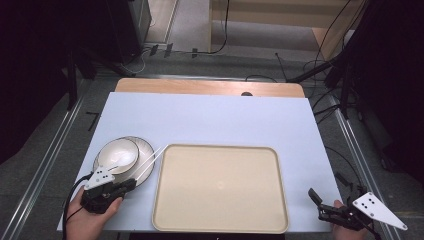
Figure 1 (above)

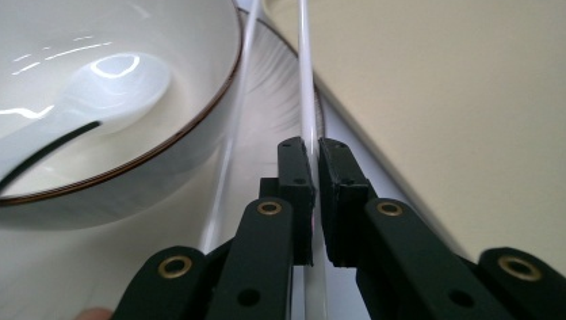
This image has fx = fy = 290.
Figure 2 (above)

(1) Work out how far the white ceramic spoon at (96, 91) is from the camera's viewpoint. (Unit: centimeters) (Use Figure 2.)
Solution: 15.9 centimeters
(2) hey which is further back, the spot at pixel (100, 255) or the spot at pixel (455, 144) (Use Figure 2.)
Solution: the spot at pixel (455, 144)
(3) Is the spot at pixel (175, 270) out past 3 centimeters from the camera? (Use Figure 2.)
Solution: yes
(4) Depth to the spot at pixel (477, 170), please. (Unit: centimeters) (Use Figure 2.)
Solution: 17.5 centimeters
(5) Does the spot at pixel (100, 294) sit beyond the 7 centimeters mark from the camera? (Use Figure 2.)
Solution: yes
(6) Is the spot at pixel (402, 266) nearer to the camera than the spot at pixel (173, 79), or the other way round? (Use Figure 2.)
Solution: the spot at pixel (402, 266)
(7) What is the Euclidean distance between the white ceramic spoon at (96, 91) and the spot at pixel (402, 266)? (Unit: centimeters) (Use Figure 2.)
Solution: 17.2 centimeters
